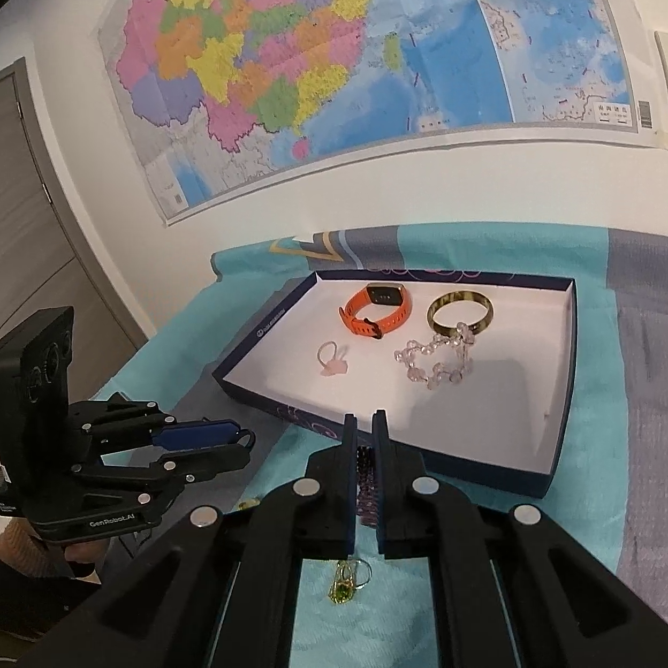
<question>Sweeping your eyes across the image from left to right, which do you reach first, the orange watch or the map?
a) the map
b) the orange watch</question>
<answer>a</answer>
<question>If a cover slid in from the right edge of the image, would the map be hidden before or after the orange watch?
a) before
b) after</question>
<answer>b</answer>
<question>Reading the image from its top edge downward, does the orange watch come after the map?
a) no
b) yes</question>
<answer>b</answer>
